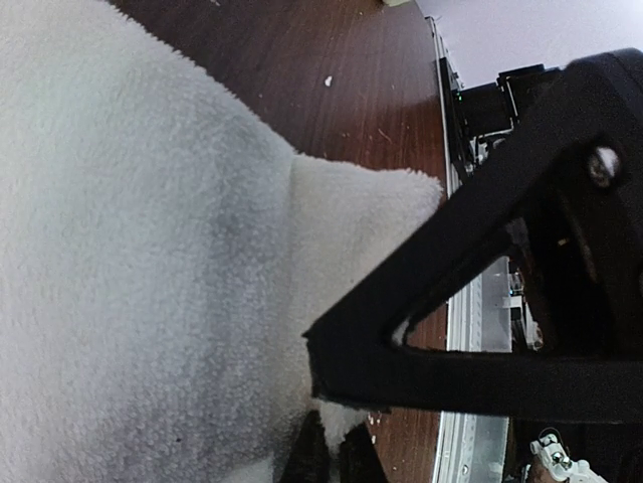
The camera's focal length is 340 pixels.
Prompt: the cream off-white cloth hand towel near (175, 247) relative to the jaws, all three axes please
(in centimeters) Roughly is fine. Answer in JSON. Positive means right and up and forward.
Response: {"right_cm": -3, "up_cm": 6, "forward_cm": 0}

